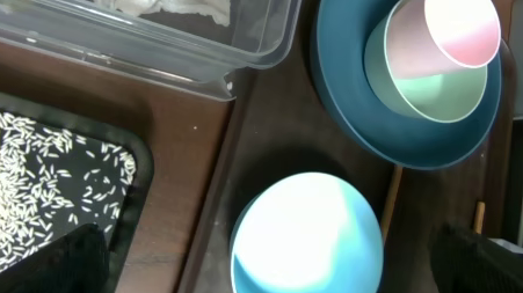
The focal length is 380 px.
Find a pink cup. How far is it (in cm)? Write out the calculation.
Pixel: (444, 26)
Edge pixels: (389, 33), (497, 15)
Span in pixels = √((497 − 389)² + (33 − 15)²) = 109 px
Physical span ≈ 8.7 cm
Depth = focal length × physical span / span in pixels = 380 × 8.7 / 109 = 30.3 cm
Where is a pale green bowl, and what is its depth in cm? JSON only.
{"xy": [440, 97], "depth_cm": 34.1}
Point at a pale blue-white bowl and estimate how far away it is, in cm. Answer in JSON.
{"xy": [307, 251], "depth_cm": 30.8}
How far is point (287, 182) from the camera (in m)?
0.284
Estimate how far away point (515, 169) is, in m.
0.390
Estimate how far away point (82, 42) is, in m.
0.256
